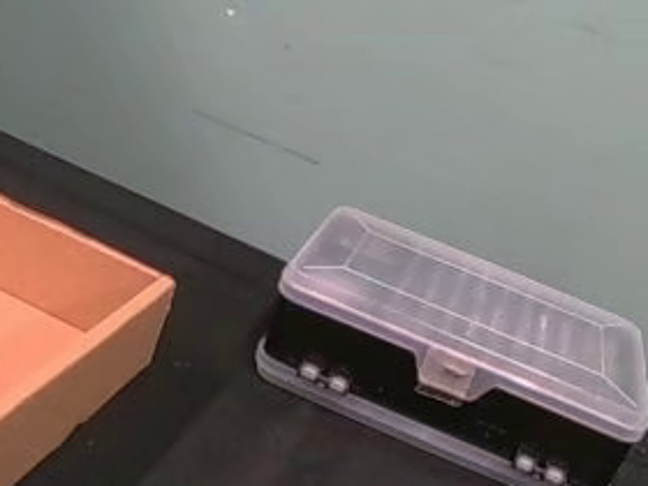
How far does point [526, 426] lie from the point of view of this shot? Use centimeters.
35.7
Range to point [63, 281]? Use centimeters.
36.2
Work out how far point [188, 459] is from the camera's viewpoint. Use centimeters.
32.3
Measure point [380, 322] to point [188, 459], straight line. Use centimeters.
9.0
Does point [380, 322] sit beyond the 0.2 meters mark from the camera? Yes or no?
yes
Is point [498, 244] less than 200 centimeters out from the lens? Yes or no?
yes
